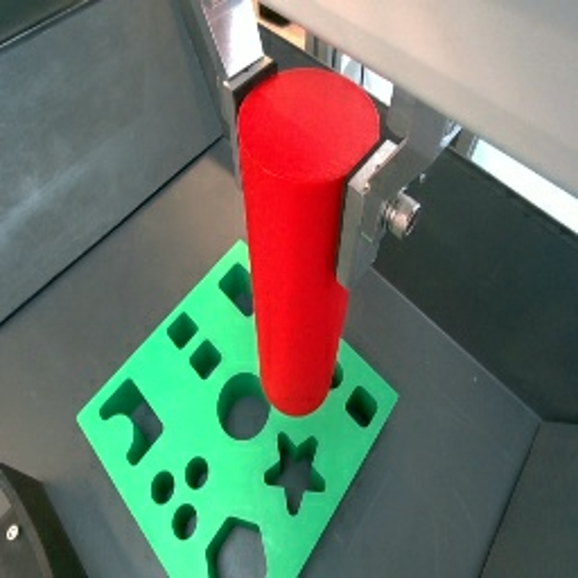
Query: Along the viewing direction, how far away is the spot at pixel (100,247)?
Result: Approximately 0.49 m.
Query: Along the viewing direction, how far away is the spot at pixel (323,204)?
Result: Approximately 0.11 m.
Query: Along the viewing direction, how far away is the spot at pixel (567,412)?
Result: Approximately 0.36 m.
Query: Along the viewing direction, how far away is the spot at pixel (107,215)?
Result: Approximately 0.50 m.
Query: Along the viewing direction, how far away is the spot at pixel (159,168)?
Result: Approximately 0.54 m.
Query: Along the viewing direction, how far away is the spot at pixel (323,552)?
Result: Approximately 0.34 m.
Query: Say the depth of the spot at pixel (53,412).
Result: Approximately 0.39 m.
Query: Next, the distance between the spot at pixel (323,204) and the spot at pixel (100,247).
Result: Approximately 0.46 m.
